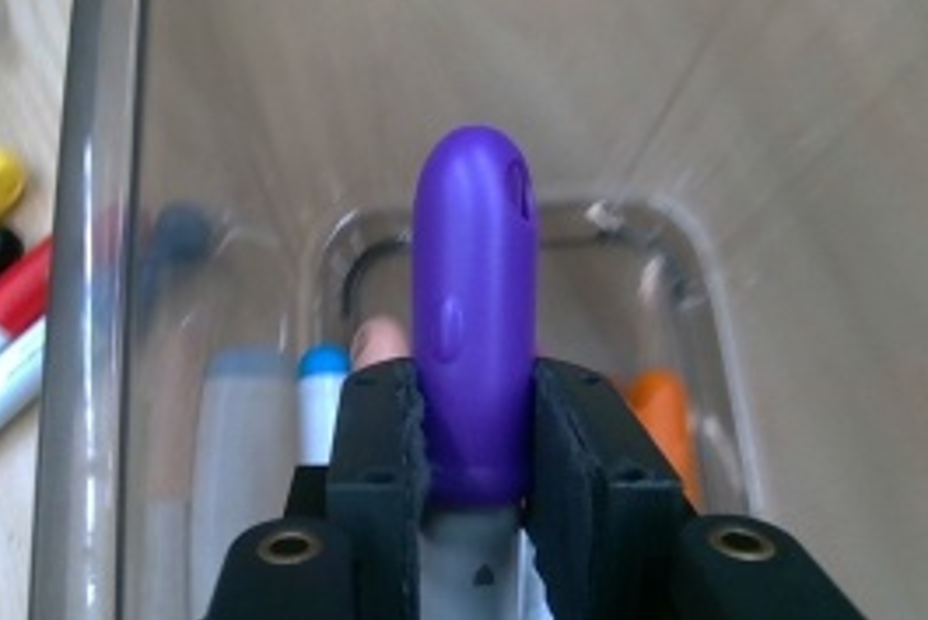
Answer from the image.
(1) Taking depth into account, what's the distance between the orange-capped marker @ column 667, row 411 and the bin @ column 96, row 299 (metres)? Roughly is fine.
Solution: I'd say 0.16 m.
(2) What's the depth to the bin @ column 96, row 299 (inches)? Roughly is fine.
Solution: Estimated at 4 in.
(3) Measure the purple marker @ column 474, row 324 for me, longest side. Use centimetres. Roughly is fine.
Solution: I make the purple marker @ column 474, row 324 about 5 cm.
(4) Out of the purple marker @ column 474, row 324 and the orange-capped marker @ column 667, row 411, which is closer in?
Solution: The purple marker, it seems.
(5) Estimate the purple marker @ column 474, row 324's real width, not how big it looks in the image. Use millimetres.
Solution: Something like 17 mm.
